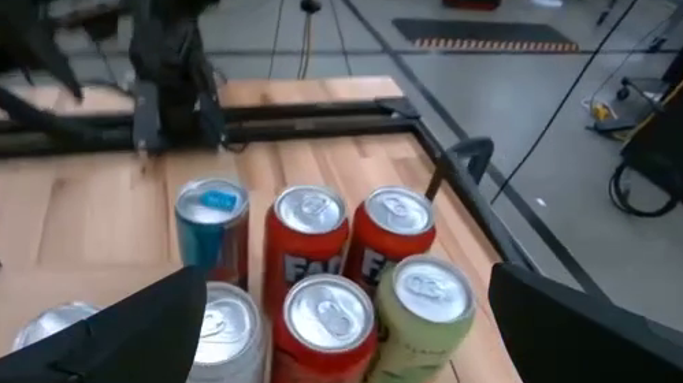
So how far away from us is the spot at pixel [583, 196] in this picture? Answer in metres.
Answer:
2.14 m
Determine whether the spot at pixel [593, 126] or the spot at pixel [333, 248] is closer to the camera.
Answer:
the spot at pixel [333, 248]
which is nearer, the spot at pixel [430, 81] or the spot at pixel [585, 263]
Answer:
the spot at pixel [585, 263]
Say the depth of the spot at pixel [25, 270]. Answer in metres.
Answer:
0.39 m
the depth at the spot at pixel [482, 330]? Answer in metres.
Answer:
0.48 m
